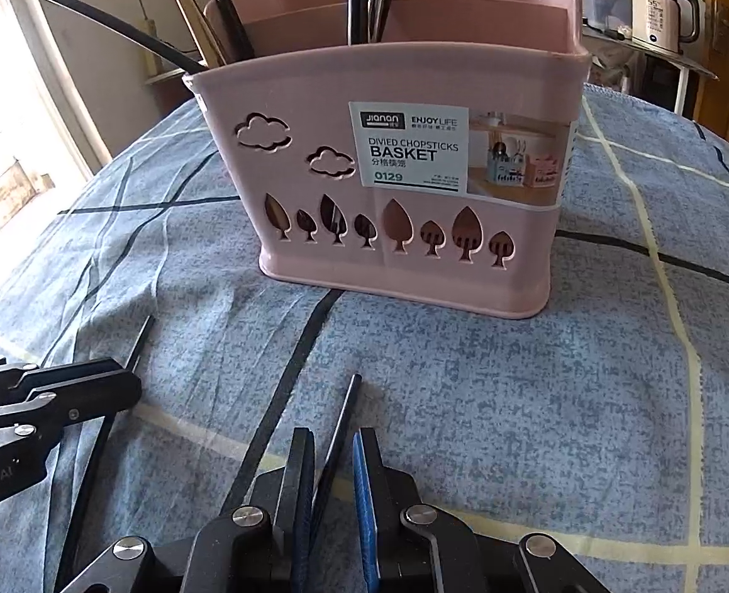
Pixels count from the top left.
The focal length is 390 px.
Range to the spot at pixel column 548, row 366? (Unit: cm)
13.8 cm
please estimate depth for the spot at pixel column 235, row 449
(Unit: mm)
131 mm
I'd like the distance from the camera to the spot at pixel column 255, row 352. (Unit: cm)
16.1 cm
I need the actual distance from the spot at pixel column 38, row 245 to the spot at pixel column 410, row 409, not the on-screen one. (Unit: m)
0.397 m
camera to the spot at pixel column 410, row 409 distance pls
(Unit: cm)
13.5 cm
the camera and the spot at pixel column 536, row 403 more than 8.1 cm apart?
yes
